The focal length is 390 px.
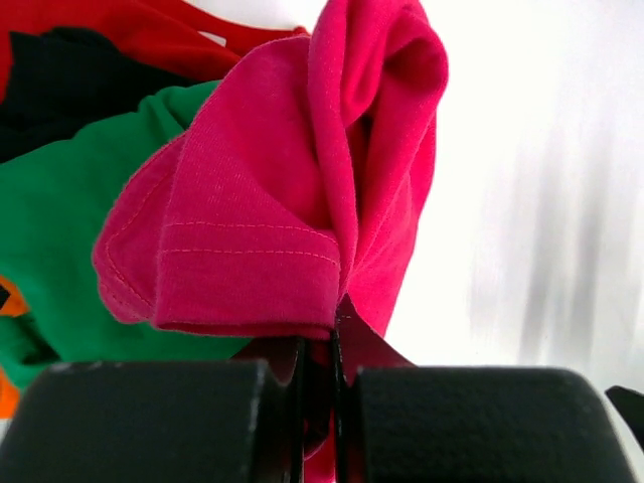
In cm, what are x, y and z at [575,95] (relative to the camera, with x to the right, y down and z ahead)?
(25.2, -15.1, 39.3)

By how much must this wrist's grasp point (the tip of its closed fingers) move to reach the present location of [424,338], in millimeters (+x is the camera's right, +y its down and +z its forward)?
(97, 73, 228)

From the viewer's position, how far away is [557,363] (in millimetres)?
418

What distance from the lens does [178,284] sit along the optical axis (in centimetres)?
9.5

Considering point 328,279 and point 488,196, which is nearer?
point 328,279

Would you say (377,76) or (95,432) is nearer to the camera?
(95,432)

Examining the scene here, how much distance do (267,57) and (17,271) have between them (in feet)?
0.571

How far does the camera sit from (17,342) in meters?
0.209

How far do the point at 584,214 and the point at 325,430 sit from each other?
41.2 centimetres

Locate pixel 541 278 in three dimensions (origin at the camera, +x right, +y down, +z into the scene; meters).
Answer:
(0.223, 0.034, 0.402)

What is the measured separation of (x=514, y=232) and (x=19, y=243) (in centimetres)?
39.4

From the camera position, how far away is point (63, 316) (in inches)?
8.03

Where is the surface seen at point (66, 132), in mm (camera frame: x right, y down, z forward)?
(-152, -66, 229)

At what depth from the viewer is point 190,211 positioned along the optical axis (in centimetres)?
9.8

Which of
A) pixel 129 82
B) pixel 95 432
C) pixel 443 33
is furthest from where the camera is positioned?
pixel 443 33

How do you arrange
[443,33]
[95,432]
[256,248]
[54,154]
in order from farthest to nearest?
[443,33] > [54,154] > [256,248] > [95,432]

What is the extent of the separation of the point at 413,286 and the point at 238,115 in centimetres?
29.2

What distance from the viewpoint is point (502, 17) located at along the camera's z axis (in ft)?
1.204

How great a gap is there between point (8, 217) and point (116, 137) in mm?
67

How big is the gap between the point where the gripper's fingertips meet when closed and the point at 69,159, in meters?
0.159

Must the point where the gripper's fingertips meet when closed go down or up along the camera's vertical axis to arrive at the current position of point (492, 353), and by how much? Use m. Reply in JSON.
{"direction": "down", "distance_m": 0.093}

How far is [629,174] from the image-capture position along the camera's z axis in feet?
1.368

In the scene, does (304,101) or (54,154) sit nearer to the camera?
(304,101)

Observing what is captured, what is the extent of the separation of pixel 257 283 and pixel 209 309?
13 millimetres

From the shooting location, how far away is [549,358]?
414 millimetres

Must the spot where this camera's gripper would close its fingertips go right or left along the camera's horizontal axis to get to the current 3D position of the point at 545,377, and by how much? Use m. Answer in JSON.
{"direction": "right", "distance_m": 0.021}

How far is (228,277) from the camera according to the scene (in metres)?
0.096
